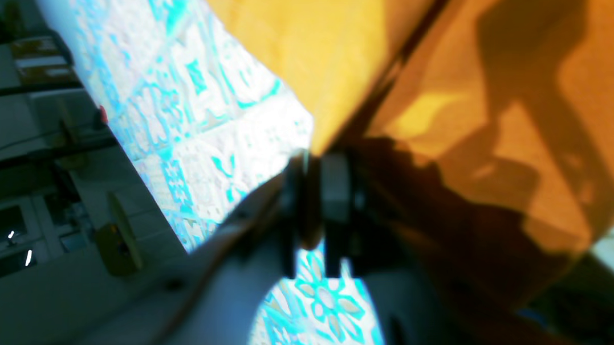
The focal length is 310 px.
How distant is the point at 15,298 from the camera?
1577 millimetres

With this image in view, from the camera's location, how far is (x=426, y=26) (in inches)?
4.03

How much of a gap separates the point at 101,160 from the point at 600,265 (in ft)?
7.945

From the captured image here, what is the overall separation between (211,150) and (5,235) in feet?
8.575

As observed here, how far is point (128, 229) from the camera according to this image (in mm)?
1621

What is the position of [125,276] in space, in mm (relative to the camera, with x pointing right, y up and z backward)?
(-988, -569, -1709)

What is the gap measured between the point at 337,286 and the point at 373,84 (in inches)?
5.45

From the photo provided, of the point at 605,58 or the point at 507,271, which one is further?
the point at 507,271

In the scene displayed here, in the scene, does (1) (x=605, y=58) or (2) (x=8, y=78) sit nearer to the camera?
(1) (x=605, y=58)

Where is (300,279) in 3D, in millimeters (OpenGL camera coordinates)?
(-5, -83, -236)

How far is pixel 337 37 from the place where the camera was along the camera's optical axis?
0.134 m

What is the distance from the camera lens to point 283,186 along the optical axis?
99 mm

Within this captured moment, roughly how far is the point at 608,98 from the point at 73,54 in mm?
883

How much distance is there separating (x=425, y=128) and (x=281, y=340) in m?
0.275

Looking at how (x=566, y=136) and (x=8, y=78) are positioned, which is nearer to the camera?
(x=566, y=136)

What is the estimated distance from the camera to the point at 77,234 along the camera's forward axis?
7.009ft

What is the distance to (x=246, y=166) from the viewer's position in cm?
24.2

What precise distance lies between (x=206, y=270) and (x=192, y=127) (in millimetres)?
261

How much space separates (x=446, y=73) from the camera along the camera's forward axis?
10.4 centimetres

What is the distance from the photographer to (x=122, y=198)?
192.7 centimetres

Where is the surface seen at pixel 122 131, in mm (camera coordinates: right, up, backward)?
(-321, 71, -560)

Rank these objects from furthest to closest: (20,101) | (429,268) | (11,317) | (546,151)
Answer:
(20,101) > (11,317) > (546,151) > (429,268)

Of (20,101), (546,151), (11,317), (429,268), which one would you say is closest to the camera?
(429,268)
